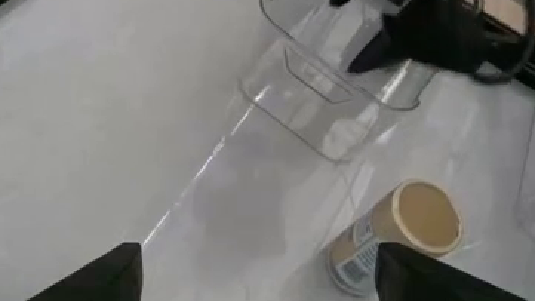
Is the tan-lidded jar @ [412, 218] closer to the image's right edge than to its left edge?
yes
Is the gripper's right side, from the camera's view, the side facing the tan-lidded jar?
yes
